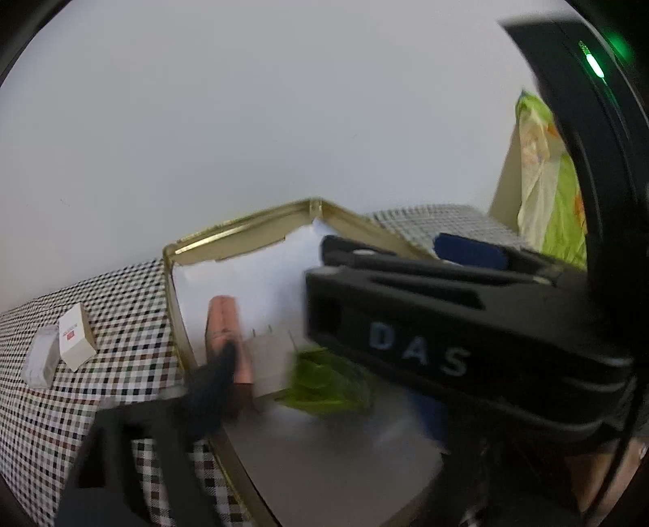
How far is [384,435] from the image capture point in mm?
135

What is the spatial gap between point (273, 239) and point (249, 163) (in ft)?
0.362

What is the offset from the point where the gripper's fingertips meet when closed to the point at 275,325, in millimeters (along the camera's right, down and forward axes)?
(-36, 11, 80)

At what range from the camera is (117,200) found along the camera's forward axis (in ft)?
0.855

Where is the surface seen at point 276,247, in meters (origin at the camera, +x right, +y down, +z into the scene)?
(-0.051, -0.031, 0.306)

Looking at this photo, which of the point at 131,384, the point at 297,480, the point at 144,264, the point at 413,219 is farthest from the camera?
the point at 413,219

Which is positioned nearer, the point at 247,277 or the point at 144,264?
the point at 247,277

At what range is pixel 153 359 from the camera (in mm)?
185

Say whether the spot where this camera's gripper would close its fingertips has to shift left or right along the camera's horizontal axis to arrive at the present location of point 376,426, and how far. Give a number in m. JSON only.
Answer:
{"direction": "right", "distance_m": 0.040}

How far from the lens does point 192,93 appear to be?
0.710 feet

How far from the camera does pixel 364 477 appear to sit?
4.47 inches

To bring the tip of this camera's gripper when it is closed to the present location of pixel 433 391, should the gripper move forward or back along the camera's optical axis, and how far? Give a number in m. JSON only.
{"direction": "back", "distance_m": 0.082}

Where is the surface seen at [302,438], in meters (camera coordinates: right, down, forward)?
(-0.009, 0.108, 0.136)

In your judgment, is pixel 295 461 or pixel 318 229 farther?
pixel 318 229

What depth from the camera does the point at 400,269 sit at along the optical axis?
0.078m

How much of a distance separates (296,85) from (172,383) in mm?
352

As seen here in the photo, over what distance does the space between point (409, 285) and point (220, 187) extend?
31.1 centimetres

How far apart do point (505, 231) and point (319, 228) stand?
358 mm

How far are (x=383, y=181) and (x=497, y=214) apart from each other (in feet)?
1.201

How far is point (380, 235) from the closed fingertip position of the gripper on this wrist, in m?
0.148

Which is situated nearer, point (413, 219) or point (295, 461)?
point (295, 461)

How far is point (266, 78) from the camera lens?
233 mm

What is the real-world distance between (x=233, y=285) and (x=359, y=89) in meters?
0.302

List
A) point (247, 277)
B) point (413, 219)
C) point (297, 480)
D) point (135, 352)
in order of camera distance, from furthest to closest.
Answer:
point (413, 219), point (247, 277), point (135, 352), point (297, 480)

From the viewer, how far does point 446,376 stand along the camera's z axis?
0.046 m

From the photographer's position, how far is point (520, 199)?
0.467 meters

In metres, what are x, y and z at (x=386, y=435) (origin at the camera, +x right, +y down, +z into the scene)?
(0.046, 0.108, 0.135)
